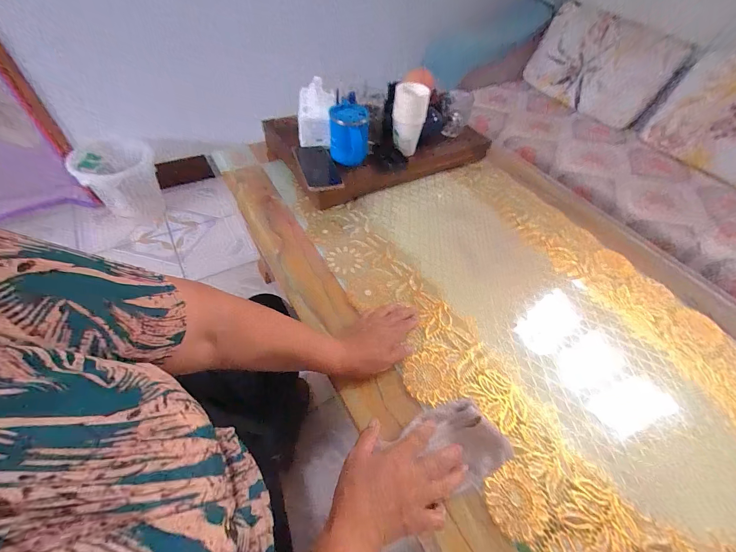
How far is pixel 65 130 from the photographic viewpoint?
42.59 inches

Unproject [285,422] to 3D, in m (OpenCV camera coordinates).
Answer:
(-0.224, 0.398, 0.844)

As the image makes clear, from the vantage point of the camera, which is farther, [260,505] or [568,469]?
[568,469]

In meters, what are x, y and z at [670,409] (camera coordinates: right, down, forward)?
(0.461, 0.204, 0.474)

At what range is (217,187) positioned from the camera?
1.327 m

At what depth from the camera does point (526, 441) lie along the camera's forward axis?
42.6 centimetres

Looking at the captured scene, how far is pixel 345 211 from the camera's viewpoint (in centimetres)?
68.9

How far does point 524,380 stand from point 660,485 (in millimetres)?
194

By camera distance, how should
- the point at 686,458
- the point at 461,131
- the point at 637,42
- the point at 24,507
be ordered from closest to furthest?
the point at 24,507, the point at 686,458, the point at 461,131, the point at 637,42

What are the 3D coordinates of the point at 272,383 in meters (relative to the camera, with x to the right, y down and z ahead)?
(-0.268, 0.304, 0.878)

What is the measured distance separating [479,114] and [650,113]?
25.46 inches

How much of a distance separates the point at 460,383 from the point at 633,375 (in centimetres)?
29.4

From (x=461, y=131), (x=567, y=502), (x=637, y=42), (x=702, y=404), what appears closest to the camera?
(x=567, y=502)

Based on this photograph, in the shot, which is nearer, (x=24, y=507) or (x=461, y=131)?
(x=24, y=507)

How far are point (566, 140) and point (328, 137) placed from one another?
3.183ft

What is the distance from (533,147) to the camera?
1139 millimetres

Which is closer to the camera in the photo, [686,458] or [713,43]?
[686,458]

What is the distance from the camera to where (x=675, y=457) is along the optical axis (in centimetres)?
43.0

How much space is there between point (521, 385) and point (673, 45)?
1.504 m

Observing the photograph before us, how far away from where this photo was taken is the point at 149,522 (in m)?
0.177

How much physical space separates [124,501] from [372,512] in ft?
0.718

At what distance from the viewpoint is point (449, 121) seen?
77.2cm

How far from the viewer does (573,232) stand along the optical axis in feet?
2.344
